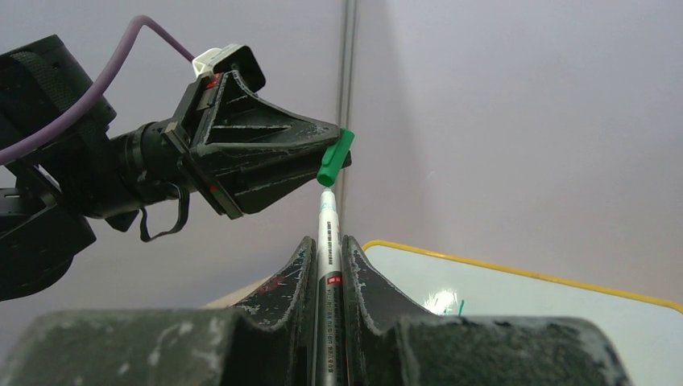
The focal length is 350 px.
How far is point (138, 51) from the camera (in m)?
0.55
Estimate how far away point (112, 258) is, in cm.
59.5
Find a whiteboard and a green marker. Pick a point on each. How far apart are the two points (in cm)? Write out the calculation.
Whiteboard: at (498, 289), depth ≈ 38.7 cm
Green marker: at (337, 150), depth ≈ 21.0 cm
Gap across the image ≈ 22.2 cm
Depth gap = 38.7 − 21.0 = 17.7 cm
Distance = √(gap across the image² + depth gap²) = √(22.2² + 17.7²) = 28.4 cm
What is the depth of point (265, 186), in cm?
22.9
